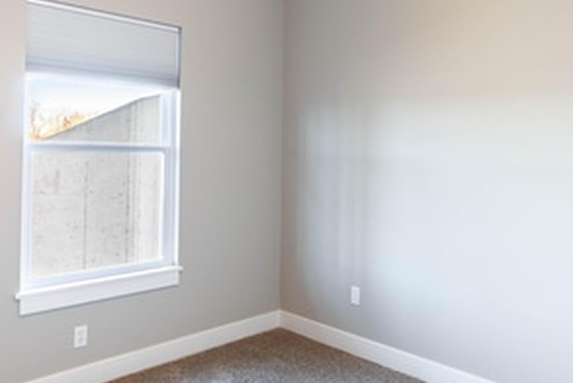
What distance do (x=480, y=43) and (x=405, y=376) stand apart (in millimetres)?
1976

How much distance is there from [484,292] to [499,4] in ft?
5.06

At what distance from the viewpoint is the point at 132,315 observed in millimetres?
3214

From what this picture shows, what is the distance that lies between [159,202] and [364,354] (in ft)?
5.41

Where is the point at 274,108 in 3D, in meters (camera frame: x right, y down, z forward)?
(-0.08, -0.64, 3.86)

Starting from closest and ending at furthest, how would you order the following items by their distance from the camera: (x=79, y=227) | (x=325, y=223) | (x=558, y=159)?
(x=558, y=159) → (x=79, y=227) → (x=325, y=223)

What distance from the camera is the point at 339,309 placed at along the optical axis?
3577mm

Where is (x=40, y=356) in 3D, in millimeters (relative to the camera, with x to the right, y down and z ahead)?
(-1289, 852, 2888)

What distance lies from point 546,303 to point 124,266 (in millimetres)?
2367

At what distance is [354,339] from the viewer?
3473 mm

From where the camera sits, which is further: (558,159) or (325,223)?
(325,223)

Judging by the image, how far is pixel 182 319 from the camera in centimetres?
346

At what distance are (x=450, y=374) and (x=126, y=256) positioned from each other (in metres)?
2.02

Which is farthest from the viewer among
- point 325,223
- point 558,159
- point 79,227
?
point 325,223

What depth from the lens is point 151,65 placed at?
10.5 ft

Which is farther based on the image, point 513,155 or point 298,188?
point 298,188

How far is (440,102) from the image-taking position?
2.90 m

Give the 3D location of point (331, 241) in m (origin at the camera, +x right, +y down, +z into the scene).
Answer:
(0.32, 0.33, 3.58)

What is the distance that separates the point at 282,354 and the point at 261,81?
1.90 metres

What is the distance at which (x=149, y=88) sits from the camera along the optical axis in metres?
3.25

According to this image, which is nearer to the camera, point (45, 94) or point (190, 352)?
point (45, 94)

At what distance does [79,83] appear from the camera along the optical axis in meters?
2.96

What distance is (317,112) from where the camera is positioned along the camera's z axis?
362 centimetres
